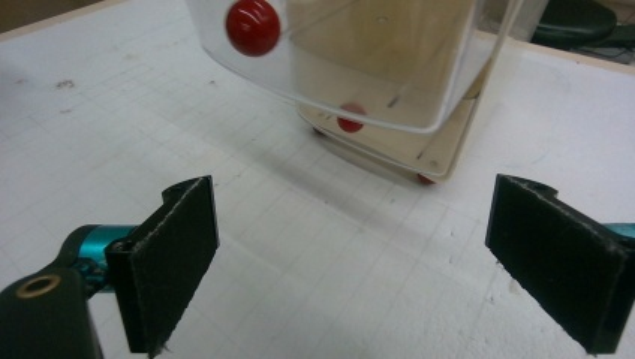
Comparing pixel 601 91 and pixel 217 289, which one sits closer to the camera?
pixel 217 289

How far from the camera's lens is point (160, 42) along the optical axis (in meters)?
0.396

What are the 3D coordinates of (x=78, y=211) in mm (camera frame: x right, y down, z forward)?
(-162, 21, 220)

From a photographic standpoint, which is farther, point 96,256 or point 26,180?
point 26,180

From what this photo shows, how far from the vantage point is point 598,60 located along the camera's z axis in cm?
33.9

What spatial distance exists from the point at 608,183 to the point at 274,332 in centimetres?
24.5

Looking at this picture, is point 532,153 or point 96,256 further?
point 532,153

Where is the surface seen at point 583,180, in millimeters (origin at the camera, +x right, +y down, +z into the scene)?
(189, 0, 228)

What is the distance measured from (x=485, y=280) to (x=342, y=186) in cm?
10.4

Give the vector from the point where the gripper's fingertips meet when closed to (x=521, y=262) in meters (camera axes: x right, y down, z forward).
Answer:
(0.045, 0.013, -0.028)

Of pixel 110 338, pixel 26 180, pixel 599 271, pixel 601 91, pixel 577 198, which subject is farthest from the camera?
pixel 601 91

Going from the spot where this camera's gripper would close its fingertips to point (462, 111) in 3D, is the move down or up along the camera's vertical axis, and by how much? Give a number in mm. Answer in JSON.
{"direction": "up", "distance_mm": 44}

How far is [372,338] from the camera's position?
161 mm

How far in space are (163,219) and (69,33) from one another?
1.639ft

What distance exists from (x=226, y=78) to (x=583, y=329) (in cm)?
33.3

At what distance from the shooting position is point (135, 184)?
236 millimetres

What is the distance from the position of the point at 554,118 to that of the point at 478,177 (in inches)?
4.32

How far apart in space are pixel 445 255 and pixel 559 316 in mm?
121

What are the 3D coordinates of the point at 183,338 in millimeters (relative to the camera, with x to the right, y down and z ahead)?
(-67, 80, 163)

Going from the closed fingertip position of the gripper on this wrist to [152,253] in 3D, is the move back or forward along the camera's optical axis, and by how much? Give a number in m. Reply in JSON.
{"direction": "back", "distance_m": 0.046}

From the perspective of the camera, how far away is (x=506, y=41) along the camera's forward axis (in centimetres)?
14.5

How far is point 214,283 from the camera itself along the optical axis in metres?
0.183

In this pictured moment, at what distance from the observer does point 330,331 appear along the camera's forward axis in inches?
6.45

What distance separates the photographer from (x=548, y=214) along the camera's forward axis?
0.247 feet

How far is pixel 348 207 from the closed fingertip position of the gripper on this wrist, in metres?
0.106

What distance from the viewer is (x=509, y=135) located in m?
0.262

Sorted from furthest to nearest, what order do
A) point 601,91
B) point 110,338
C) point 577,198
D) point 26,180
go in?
point 601,91 → point 26,180 → point 577,198 → point 110,338
